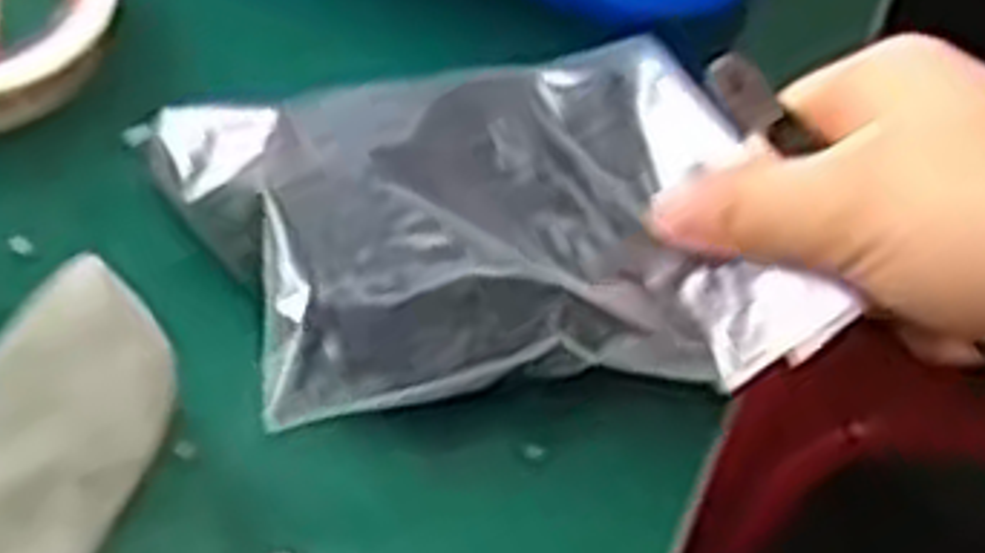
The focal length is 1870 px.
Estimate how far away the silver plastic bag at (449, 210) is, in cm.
40.5
